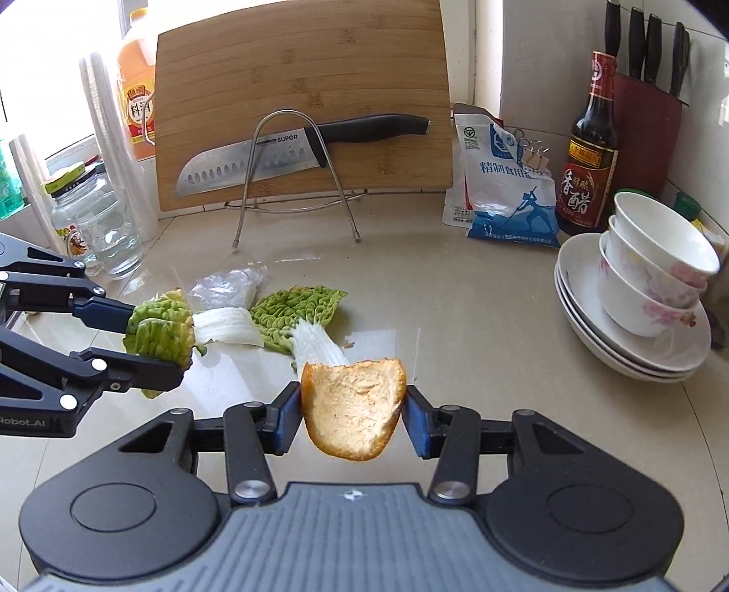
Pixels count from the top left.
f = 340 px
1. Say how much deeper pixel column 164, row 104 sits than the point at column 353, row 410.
18.3 cm.
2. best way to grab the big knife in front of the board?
By the black handle, clear of the blade.
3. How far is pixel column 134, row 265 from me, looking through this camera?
37.7 cm.
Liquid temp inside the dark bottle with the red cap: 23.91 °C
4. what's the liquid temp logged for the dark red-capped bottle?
23.91 °C
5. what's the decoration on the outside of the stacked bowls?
They have a pink floral pattern on white.
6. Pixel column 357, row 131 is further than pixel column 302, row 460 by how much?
11.1 cm.
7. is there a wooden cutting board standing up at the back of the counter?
Yes, there is.
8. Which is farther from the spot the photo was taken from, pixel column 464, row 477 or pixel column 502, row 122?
Pixel column 502, row 122.
